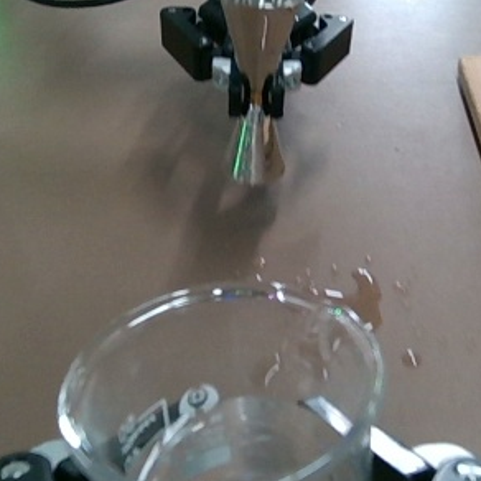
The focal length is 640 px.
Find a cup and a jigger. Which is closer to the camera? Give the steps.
Cup: at (203, 447), depth ≈ 14.2 cm
Jigger: at (259, 2), depth ≈ 33.2 cm
Compare the depths: 14.2 < 33.2
Answer: cup
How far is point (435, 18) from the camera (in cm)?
69.5
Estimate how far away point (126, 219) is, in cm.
42.7
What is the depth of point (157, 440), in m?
0.132
